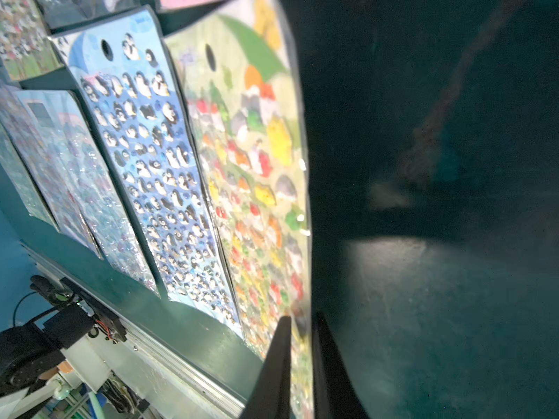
Find the distance between the spot at (144, 315) and the camera. Answer in millimetres. Answer in a sentence.
Answer:
The spot at (144, 315) appears at a camera distance of 350 millimetres.
Find the distance between the spot at (137, 275) and the camera. Answer in millimetres. Answer in a sentence.
Answer:
The spot at (137, 275) appears at a camera distance of 270 millimetres.
Find the distance between the spot at (448, 321) and the camera. Answer in millimetres. Answer in a sentence.
Answer:
The spot at (448, 321) appears at a camera distance of 104 millimetres.
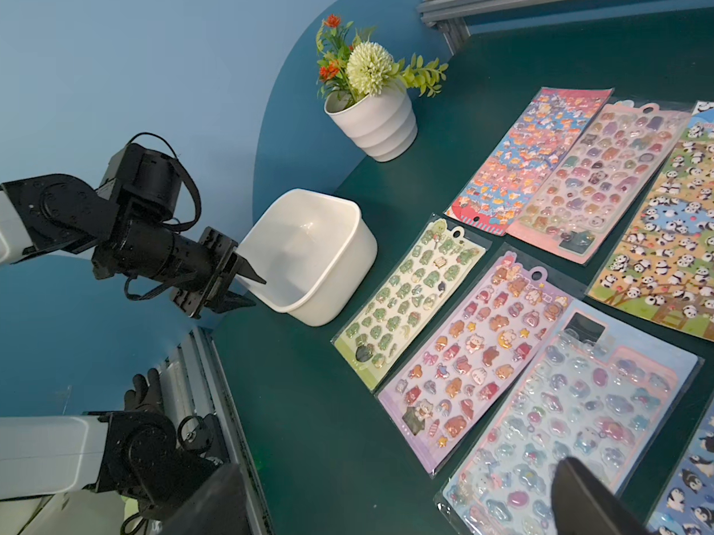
Find the distance between the spot at (512, 374) and the camera. Answer in millimetres. Answer in a sentence.
Answer:
The spot at (512, 374) appears at a camera distance of 327 millimetres.
Find the distance between the spot at (104, 190) and the camera. Answer in millimetres. Answer in a sentence.
Answer:
The spot at (104, 190) appears at a camera distance of 398 millimetres.
Find the distance between the spot at (632, 131) and the camera. Answer in millimetres. Answer in a sentence.
Answer:
The spot at (632, 131) appears at a camera distance of 392 millimetres.
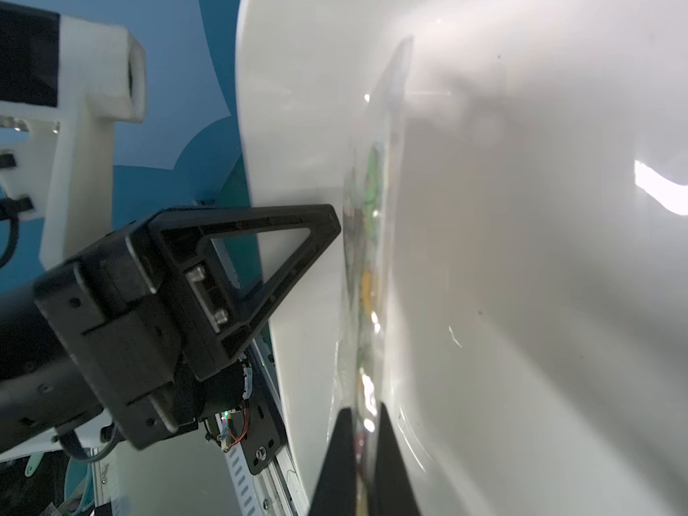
Find the distance between the spot at (280, 21) and the camera. Answer in millimetres. Answer in a sentence.
Answer:
The spot at (280, 21) appears at a camera distance of 104 millimetres.
Find the distance between the spot at (20, 421) and the camera. Answer in millimetres. Answer in a sentence.
Answer:
The spot at (20, 421) appears at a camera distance of 129 millimetres.
Find the distance between the spot at (251, 383) and the camera. Answer in millimetres. Answer in a sentence.
Answer:
The spot at (251, 383) appears at a camera distance of 437 millimetres.
